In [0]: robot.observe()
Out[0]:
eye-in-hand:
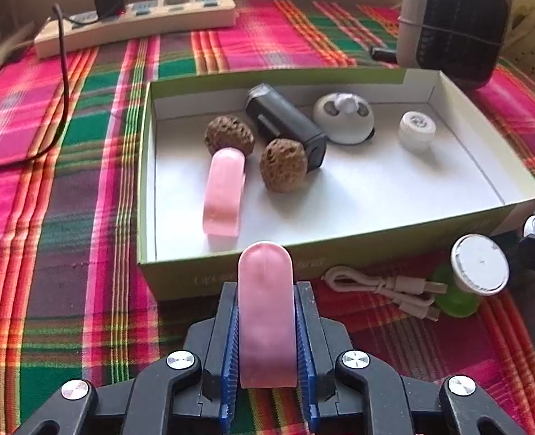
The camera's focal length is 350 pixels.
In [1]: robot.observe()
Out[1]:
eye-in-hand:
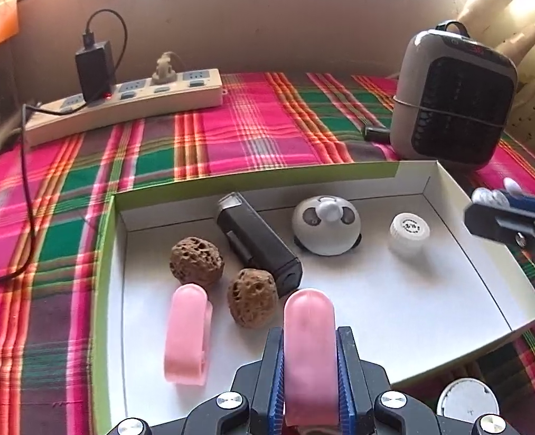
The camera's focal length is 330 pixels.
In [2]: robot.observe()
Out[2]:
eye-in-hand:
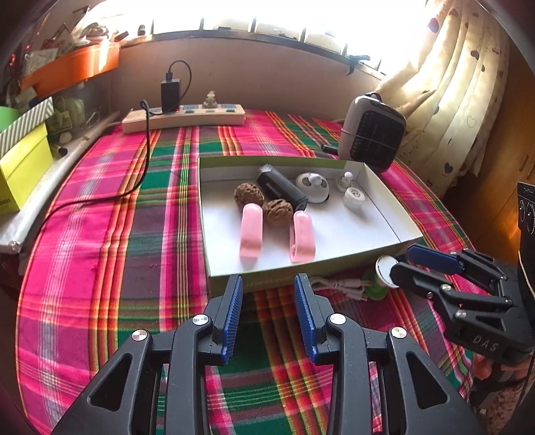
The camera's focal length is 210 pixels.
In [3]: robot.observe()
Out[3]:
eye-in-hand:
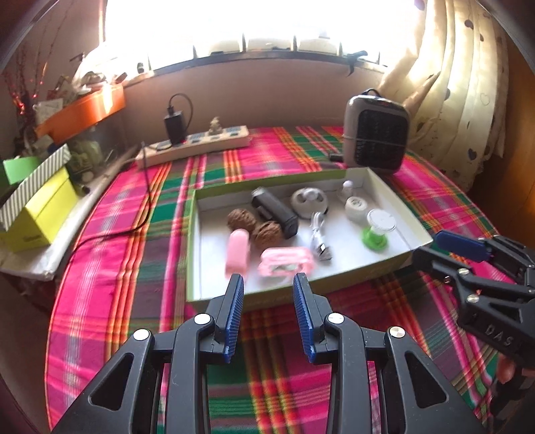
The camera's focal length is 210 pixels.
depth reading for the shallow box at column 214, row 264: 8 inches.
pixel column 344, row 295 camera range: 7 inches.
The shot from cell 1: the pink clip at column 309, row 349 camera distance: 4 inches.
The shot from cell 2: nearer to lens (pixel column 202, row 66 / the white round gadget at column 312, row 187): The white round gadget at column 312, row 187.
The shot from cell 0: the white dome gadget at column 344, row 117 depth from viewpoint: 9 inches.
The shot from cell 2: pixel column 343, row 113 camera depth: 22 inches.
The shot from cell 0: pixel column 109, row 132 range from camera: 9 inches.
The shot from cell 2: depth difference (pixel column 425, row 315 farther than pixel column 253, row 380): 2 inches.
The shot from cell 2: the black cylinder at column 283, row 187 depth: 8 inches.
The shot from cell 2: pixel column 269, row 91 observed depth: 19 inches.
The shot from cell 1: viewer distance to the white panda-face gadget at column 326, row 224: 8 inches.
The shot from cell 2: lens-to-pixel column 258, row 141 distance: 13 inches.
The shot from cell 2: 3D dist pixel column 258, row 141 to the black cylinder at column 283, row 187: 7 inches.
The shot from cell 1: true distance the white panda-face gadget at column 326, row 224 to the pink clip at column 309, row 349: 4 inches.
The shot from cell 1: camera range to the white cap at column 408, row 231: 8 inches.
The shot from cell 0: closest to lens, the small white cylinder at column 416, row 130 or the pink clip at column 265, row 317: The pink clip.
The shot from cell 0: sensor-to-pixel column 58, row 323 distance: 6 inches.
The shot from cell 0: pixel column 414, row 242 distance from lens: 6 inches.
